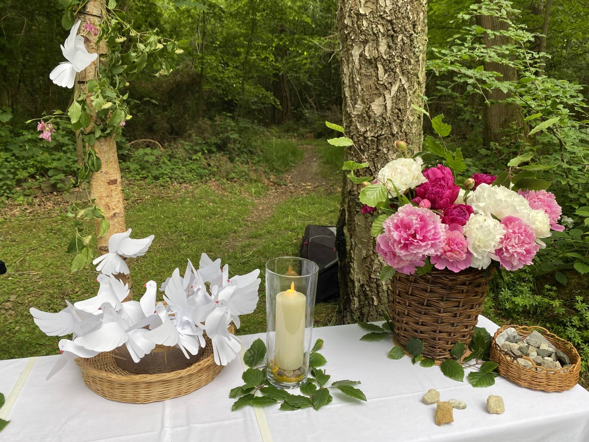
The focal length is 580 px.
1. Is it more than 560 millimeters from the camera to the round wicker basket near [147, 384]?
yes
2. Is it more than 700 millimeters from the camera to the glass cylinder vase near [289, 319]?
yes
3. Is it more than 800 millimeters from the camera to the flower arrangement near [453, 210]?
yes
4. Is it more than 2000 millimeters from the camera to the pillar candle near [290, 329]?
no
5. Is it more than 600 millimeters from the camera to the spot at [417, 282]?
yes
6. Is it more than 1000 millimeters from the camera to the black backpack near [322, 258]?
yes
